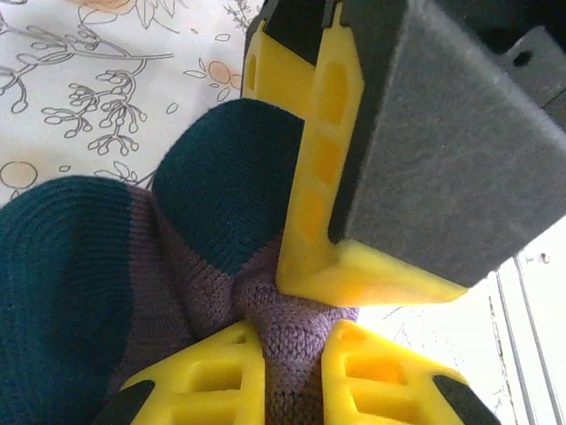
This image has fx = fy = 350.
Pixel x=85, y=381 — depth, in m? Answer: 0.078 m
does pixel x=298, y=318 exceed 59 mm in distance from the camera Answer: yes
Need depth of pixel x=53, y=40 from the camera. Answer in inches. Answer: 4.8 in
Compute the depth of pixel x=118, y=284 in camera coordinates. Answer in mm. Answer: 93 mm
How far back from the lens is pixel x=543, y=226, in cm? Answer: 6.3 cm
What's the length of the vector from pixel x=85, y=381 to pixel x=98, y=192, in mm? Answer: 47 mm
